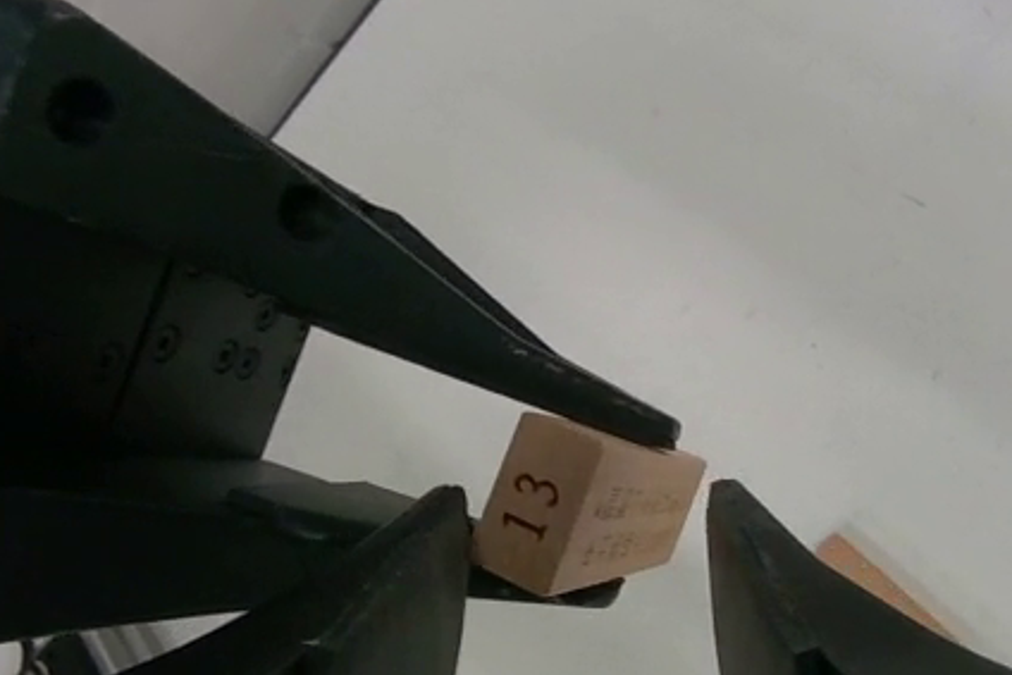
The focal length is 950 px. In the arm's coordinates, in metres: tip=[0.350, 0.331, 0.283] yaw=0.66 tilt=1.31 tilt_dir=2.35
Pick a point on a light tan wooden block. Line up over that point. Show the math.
Light tan wooden block: at (585, 506)
Spot straight below the gripper: (587, 503)
Offset right in the image ~ 0.000 m
Offset up in the image ~ -0.001 m
Image right, in the arm's axes = (cos(yaw), sin(yaw)) = (cos(0.66), sin(0.66)) = (0.790, 0.613)
Image up, in the arm's axes = (-sin(yaw), cos(yaw)) = (-0.613, 0.790)
Move = offset right * image right + offset up * image up = 0.000 * (0.790, 0.613) + (-0.001) * (-0.613, 0.790) = (0.001, -0.001) m
Target = tip + move = (0.350, 0.331) + (0.001, -0.001) = (0.351, 0.330) m
Distance to move = sqrt(0.001**2 + (-0.001)**2) = 0.001 m
Lined up to begin with (within 0.02 m)? 0.001 < 0.02, so yes
